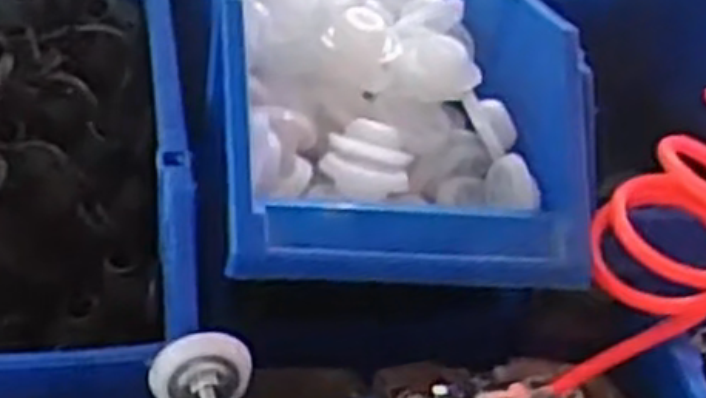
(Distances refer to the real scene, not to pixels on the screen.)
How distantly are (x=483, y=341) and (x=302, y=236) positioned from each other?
16.1 cm

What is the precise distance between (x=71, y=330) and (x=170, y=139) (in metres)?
0.117

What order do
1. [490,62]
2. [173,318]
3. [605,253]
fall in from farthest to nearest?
1. [490,62]
2. [605,253]
3. [173,318]

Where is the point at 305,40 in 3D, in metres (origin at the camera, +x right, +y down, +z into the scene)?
(-0.027, -0.090, 0.626)

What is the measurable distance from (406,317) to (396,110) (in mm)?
126

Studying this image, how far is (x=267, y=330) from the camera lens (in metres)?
0.673

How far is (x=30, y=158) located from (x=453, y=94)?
0.246m

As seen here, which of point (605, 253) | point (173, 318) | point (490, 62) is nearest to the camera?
point (173, 318)

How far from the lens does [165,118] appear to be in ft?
1.904

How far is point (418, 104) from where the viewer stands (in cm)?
66.3

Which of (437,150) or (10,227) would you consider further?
(437,150)

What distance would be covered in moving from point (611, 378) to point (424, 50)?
0.215m

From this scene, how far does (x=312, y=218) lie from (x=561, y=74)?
164 millimetres

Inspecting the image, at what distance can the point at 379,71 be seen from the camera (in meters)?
0.671

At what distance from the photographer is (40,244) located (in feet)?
1.911

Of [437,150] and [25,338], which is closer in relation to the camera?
[25,338]

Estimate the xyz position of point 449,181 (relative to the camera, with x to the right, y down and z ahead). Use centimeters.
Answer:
(5.6, -1.0, 64.9)

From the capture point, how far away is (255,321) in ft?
2.219

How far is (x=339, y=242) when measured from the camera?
553 mm

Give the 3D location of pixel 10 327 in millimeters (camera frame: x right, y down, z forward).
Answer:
(-182, 68, 571)

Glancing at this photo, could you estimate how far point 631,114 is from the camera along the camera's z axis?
90.9 cm

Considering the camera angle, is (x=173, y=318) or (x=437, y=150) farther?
(x=437, y=150)

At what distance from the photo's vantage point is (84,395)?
0.551 metres
